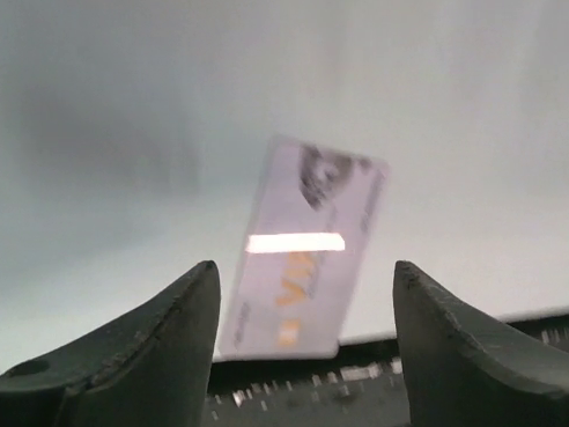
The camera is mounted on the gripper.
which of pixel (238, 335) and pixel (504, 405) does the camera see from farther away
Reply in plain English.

Pixel (238, 335), it's more distant.

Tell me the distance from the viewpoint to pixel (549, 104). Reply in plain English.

About 0.228 meters.

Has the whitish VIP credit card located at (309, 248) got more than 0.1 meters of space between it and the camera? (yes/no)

yes

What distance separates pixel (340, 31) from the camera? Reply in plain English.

Close to 0.172 meters.

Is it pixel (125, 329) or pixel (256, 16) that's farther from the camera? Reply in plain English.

Pixel (256, 16), it's more distant.

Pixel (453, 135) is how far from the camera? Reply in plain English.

0.209 meters from the camera.

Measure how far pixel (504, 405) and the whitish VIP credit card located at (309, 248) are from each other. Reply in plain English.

Looks like 0.134 meters.

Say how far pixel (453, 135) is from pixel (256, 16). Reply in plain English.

0.100 meters or so.

